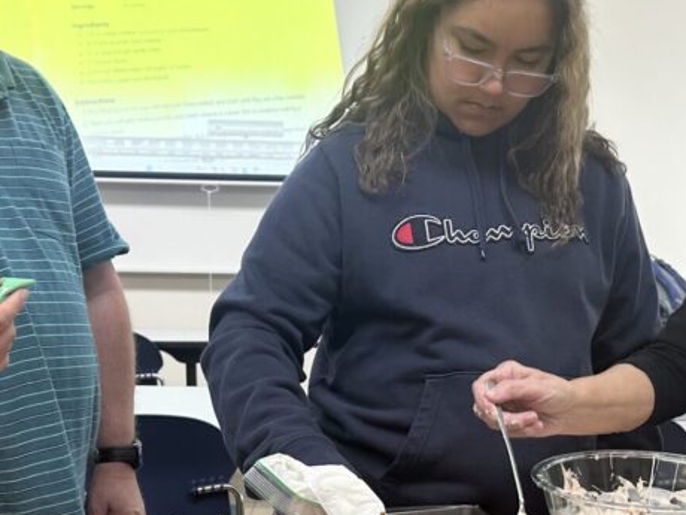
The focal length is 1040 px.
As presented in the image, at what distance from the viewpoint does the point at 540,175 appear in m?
1.65

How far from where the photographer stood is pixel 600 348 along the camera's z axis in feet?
5.62

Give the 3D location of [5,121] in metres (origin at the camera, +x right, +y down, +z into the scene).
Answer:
(-0.52, -0.21, 1.69)

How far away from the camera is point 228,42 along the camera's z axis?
197 inches

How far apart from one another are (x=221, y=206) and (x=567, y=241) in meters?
3.61

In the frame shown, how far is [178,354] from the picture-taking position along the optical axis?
442cm

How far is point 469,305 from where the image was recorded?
1.55 meters

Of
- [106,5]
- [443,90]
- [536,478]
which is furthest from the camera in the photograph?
[106,5]

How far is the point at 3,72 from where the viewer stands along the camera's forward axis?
1.76 metres

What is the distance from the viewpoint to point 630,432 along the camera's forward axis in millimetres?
1712

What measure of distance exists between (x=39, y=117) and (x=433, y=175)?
660 mm

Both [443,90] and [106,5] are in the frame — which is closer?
[443,90]

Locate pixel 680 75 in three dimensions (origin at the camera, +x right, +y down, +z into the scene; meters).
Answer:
(1.65, -0.88, 5.07)

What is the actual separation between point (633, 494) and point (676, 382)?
0.25 meters

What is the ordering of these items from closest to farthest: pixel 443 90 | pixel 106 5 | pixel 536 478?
pixel 536 478
pixel 443 90
pixel 106 5

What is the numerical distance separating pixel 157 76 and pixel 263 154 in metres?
0.60

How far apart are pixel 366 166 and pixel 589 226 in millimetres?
380

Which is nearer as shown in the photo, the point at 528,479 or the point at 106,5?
the point at 528,479

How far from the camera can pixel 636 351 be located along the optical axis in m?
1.69

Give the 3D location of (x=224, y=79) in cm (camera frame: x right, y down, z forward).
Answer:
(-55, -82, 502)

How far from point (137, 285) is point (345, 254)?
12.2 feet

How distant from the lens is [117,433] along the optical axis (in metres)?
1.86

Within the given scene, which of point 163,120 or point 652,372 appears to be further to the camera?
point 163,120
